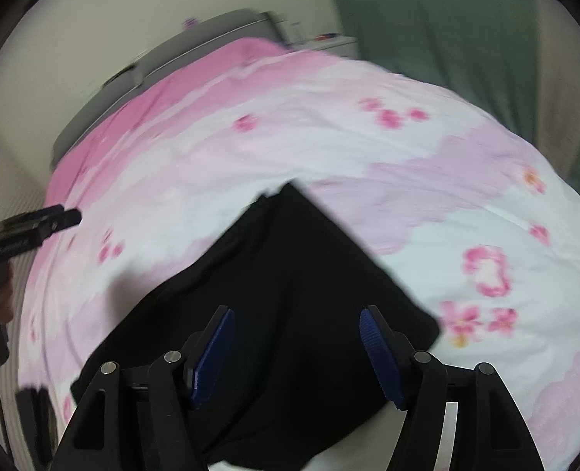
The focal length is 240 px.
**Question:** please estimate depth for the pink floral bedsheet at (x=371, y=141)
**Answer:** I'd estimate 31.8 cm.

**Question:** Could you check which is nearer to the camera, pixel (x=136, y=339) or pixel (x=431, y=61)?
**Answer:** I'd say pixel (x=136, y=339).

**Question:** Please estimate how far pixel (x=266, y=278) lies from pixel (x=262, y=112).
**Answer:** Straight line: 36.8 cm.

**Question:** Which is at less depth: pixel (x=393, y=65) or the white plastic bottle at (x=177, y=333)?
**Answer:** I'd need a view that shows the white plastic bottle, and this one doesn't.

